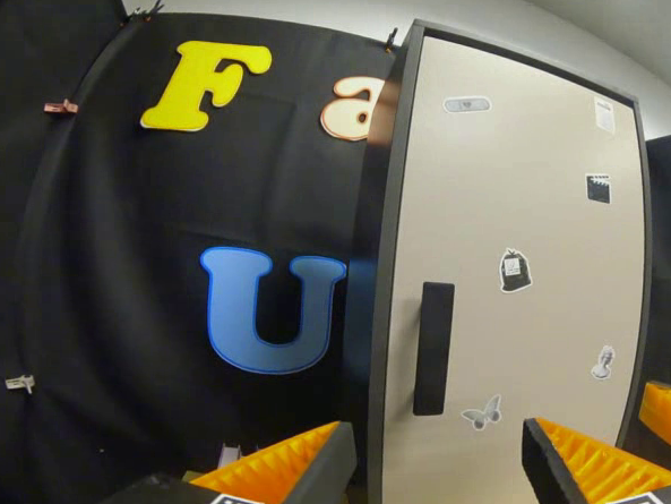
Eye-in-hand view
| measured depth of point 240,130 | 81.3 centimeters |
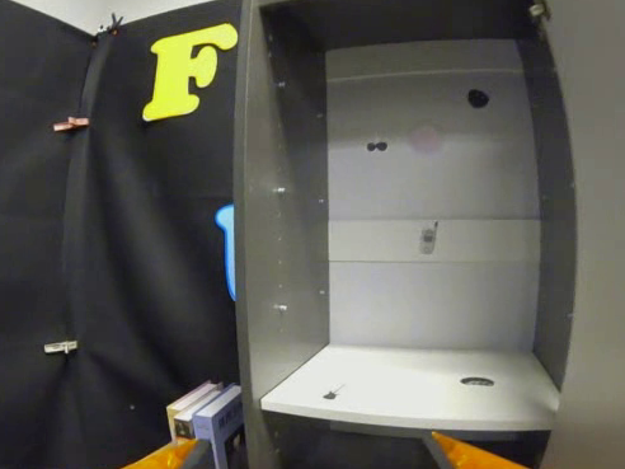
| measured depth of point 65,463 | 75.6 centimeters |
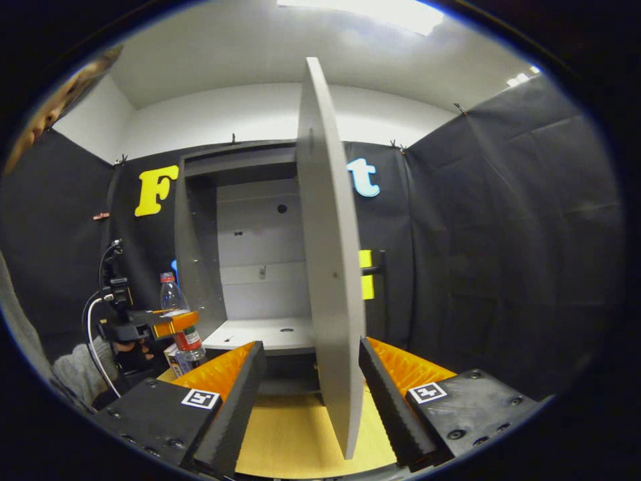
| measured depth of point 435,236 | 107.5 centimeters |
